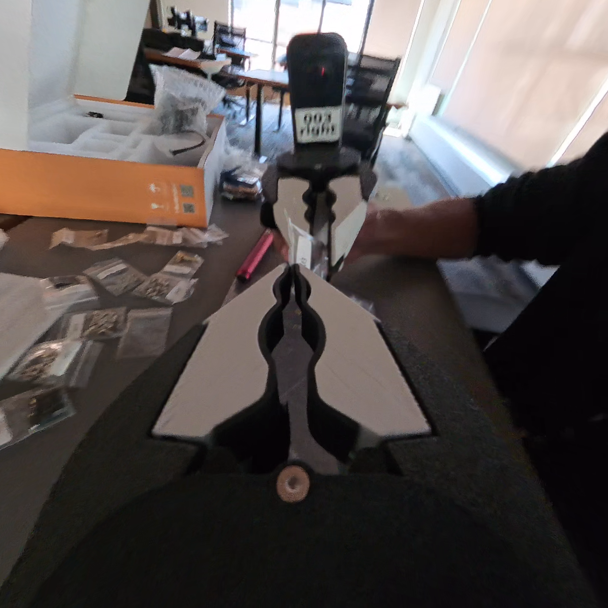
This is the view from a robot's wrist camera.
Input: what is distance of pixel (274, 149) to the camera
[m] No need to be exact.
Output: 3.1m.
Input: What's the camera depth reading for pixel (543, 59) (m)? No need to be exact.
Output: 2.2m.
Input: How much distance separates the camera from pixel (452, 164) (m)? No need to be exact.
Output: 3.2m.
Input: depth check: pixel (431, 291) vs pixel (601, 251), which is farther
Output: Pixel (431, 291).
Input: Pixel (579, 435) or pixel (378, 117): which one is farther away from the camera?
Output: Pixel (378, 117).
Input: How far apart are pixel (452, 164) and pixel (543, 59) in real space, point to point (m)? No need to be exact.
Output: 1.1m.
